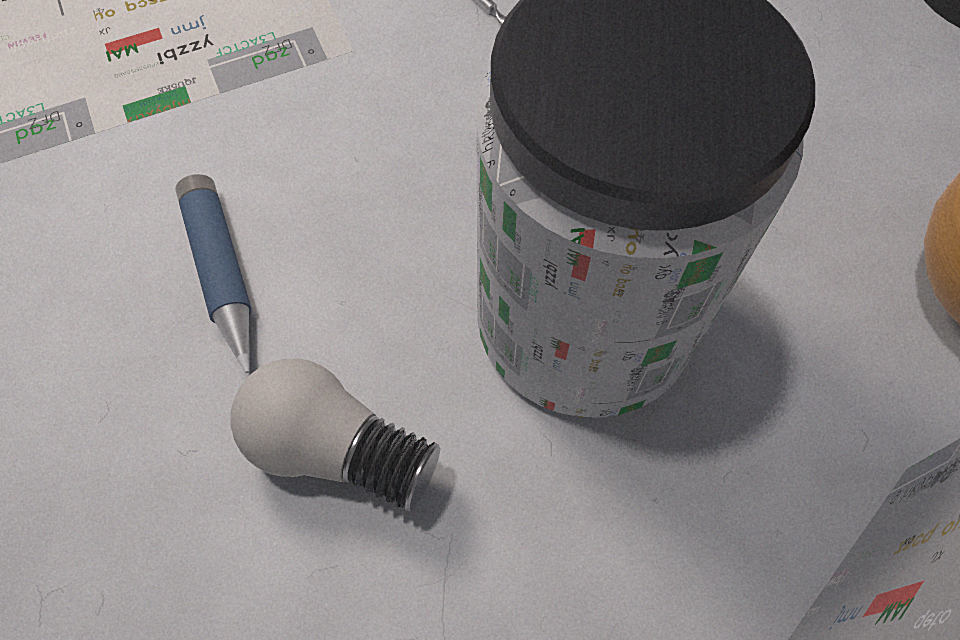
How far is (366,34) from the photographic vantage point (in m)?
0.398

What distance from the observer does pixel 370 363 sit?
1.053ft

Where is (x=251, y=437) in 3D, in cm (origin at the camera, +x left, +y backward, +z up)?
(7.7, -27.1, -3.9)

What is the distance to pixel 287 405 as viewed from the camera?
26.9 cm

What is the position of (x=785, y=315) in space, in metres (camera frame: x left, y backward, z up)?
(-0.125, -0.330, 0.002)

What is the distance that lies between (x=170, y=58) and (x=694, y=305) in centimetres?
29.2

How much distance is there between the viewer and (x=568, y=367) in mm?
267

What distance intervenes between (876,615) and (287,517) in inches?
7.59

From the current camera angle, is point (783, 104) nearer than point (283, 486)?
Yes

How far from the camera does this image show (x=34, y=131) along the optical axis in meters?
0.371

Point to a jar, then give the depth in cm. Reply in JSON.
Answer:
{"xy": [627, 186], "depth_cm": 18.4}

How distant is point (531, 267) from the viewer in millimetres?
224

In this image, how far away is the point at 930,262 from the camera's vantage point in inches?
12.17

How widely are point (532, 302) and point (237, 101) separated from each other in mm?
213

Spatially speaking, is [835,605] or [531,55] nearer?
[531,55]

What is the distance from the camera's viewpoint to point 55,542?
29.0cm

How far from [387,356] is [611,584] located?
0.120 meters
